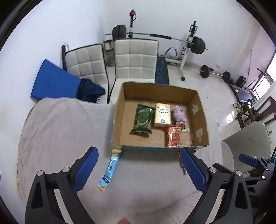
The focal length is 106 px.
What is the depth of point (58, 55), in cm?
58.2
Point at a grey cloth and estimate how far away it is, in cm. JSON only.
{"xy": [60, 129], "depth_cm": 39.3}
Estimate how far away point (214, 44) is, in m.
1.290
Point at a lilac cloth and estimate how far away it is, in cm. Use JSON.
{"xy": [179, 114], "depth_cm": 40.8}
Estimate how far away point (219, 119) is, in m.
1.309
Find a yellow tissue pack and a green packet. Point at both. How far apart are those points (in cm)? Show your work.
Yellow tissue pack: pixel (162, 115), depth ~ 40.9 cm
Green packet: pixel (142, 119), depth ~ 40.0 cm
Difference across the image ~ 8.1 cm
Depth difference = 40.9 - 40.0 = 0.9 cm
Distance = sqrt(difference across the image**2 + depth difference**2) = sqrt(8.1**2 + 0.9**2) = 8.1 cm
